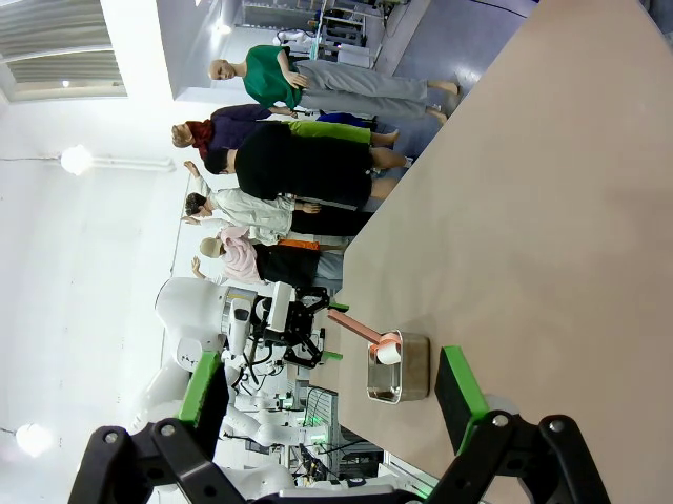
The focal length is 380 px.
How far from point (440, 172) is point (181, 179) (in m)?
5.038

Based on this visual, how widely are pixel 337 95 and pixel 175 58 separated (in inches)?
93.36

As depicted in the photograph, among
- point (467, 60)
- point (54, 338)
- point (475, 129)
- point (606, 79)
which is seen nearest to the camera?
point (606, 79)

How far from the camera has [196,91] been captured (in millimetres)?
3980

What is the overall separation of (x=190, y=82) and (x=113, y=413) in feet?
13.794

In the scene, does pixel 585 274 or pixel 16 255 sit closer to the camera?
pixel 585 274

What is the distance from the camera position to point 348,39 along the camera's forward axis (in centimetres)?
412.5

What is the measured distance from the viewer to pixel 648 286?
0.236m

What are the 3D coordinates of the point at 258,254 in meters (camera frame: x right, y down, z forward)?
(-0.680, -0.037, 3.236)

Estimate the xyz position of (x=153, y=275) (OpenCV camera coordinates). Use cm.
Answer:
(-236.7, 21.5, 451.9)

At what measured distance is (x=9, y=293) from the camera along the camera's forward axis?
3.743 metres

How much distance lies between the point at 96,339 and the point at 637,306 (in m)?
5.111

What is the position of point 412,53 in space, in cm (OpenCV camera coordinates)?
(70.3, -192.5, 316.7)

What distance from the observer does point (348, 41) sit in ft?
13.527

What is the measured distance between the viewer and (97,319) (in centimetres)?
412.5

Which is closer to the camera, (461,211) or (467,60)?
(461,211)

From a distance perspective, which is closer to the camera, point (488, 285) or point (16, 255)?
point (488, 285)

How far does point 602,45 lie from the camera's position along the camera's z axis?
28.0 cm

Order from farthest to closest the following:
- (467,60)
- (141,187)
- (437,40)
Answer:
(141,187)
(437,40)
(467,60)

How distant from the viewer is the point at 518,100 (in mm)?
434

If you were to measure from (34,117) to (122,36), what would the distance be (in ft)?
7.059

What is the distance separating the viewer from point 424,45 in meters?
2.892

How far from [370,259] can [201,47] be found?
4.355 m
